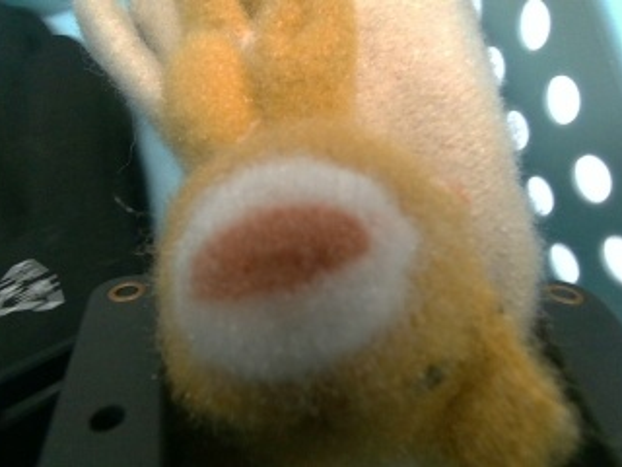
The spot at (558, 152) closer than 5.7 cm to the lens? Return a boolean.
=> False
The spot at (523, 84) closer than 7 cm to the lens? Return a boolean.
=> False
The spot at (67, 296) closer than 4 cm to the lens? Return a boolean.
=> False
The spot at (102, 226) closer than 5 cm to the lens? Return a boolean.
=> False
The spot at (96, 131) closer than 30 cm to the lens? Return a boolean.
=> True
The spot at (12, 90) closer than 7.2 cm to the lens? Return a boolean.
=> False
